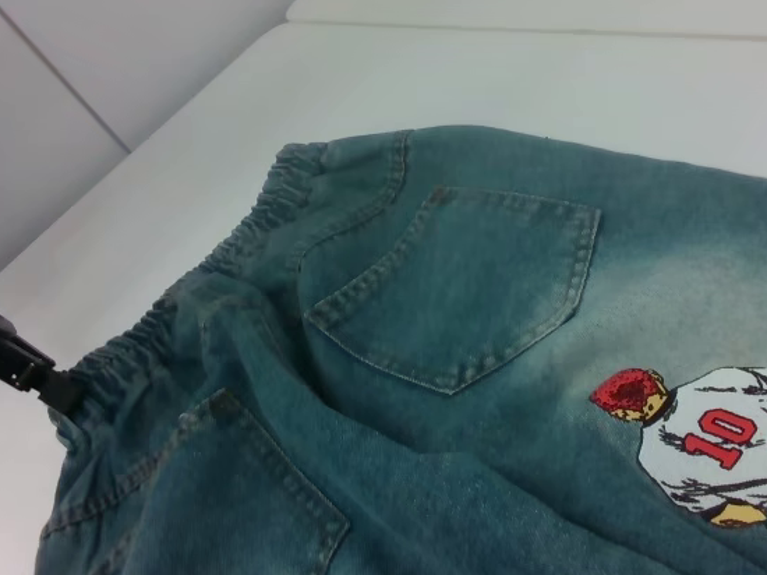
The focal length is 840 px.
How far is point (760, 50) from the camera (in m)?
0.423
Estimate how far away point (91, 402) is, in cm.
50.3
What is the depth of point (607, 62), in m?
0.490
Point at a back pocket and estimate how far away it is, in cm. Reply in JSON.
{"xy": [483, 275], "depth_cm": 41.4}
